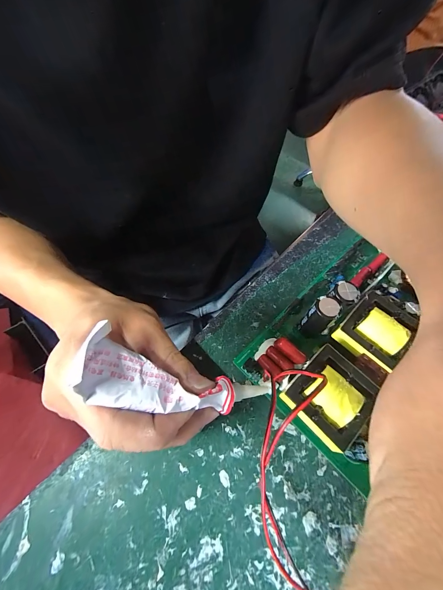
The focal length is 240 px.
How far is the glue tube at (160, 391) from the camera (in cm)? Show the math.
Opposite edges: (94, 326), (270, 392)
True size ≈ 10.7 cm
Apparent size = √((270 - 94)² + (392 - 326)²) = 188 px
Depth = focal length × true size / apparent size = 240 × 10.7 / 188 = 13.7 cm
